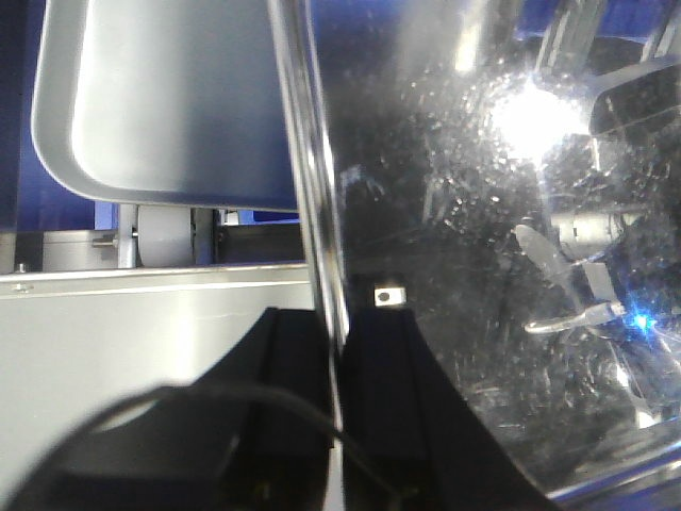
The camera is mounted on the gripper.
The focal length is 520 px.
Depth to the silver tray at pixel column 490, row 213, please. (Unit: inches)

5.7 in

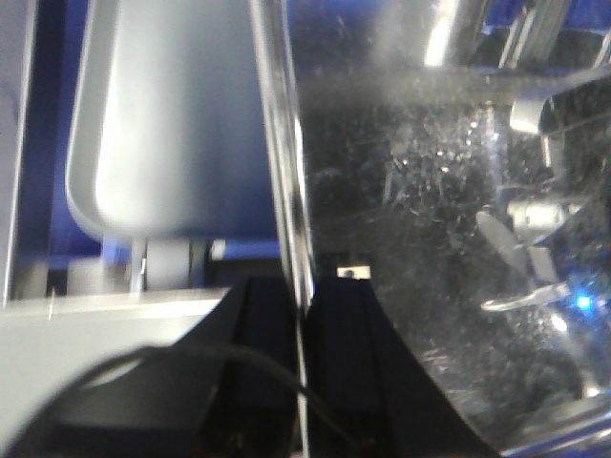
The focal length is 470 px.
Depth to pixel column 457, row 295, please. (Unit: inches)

6.4 in

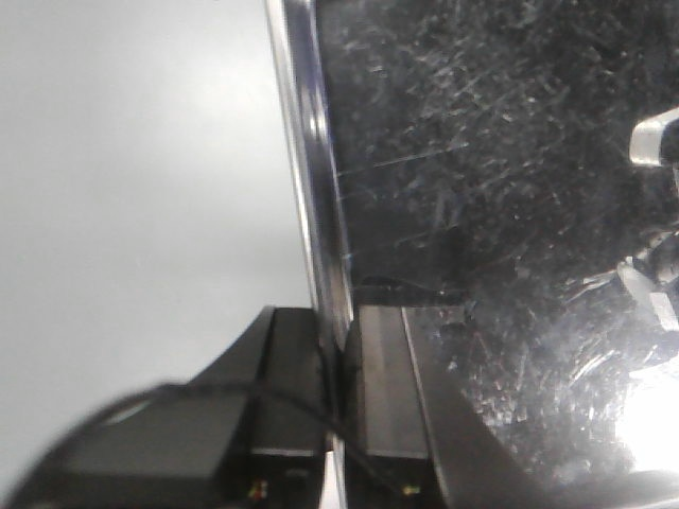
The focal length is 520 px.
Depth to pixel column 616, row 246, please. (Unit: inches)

6.0 in

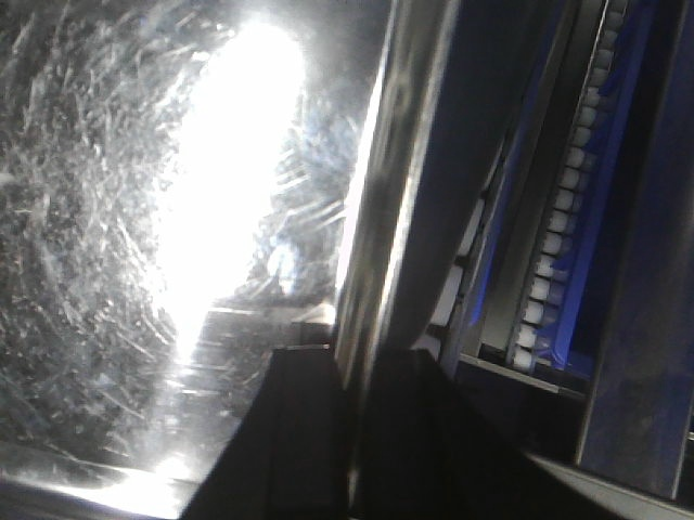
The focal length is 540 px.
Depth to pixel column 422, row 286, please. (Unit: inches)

6.3 in

